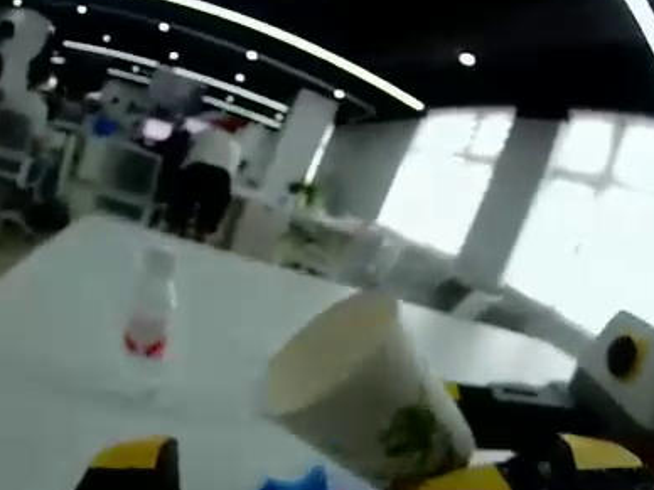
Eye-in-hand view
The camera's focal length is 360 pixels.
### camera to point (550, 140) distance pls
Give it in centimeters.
about 268.7 cm

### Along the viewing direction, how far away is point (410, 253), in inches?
about 100.8 in

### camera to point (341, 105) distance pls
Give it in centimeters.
about 600.2 cm

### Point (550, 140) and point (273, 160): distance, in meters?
about 4.092 m

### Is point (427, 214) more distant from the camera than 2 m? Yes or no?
yes

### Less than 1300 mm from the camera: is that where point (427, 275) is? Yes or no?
no

